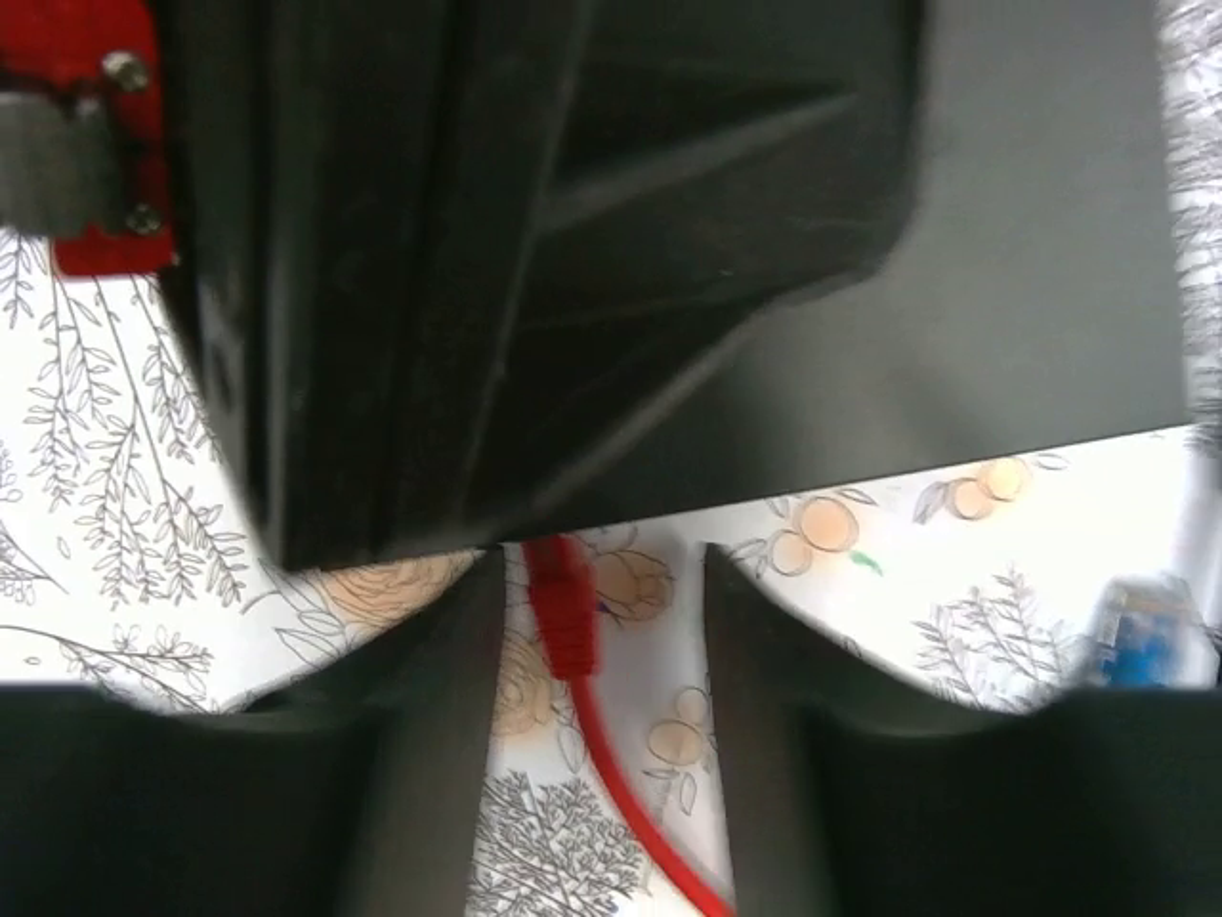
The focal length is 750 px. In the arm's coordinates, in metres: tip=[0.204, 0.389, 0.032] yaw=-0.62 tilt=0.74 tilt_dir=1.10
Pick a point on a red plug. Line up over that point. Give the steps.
Red plug: at (558, 612)
Where the gripper would land: (615, 545)
Offset right in the image: about -0.010 m
Offset up in the image: about -0.011 m
Image right, in the arm's axes = (cos(yaw), sin(yaw)) = (cos(-0.62), sin(-0.62)) = (0.814, -0.581)
Image up, in the arm's axes = (-sin(yaw), cos(yaw)) = (0.581, 0.814)
Move = offset right * image right + offset up * image up = -0.010 * (0.814, -0.581) + (-0.011) * (0.581, 0.814) = (-0.015, -0.003) m
Goal = tip + move = (0.204, 0.389) + (-0.015, -0.003) = (0.189, 0.386) m
Length of the move = sqrt((-0.015)^2 + (-0.003)^2) = 0.015 m
Lined up to begin with (within 0.02 m)? 0.015 < 0.02, so yes
